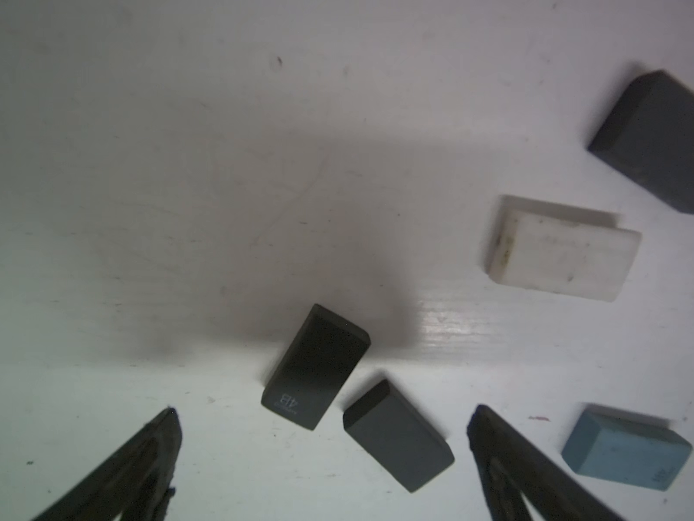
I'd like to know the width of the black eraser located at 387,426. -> Probably around 2.6 cm.
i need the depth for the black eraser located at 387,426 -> The black eraser located at 387,426 sits about 12.0 cm away.
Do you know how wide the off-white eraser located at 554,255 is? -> About 2.4 cm.
